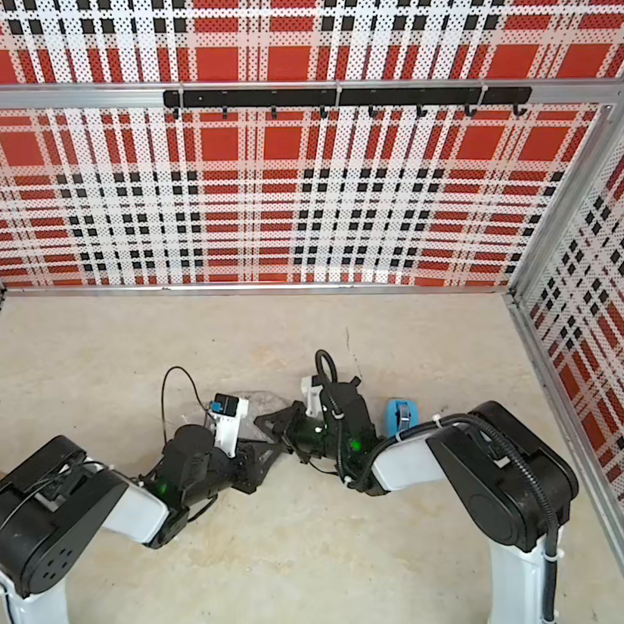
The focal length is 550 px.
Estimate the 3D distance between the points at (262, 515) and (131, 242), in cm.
63.7
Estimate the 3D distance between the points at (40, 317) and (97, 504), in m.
0.802
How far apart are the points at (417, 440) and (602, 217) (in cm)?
67.5
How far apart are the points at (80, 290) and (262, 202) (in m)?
0.478
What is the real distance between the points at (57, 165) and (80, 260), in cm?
24.4
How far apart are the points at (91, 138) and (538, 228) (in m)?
0.913
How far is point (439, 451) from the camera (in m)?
0.574
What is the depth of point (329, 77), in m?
0.915
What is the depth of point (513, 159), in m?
1.039
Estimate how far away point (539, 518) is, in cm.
53.0
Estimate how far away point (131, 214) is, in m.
1.146
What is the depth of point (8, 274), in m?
1.248
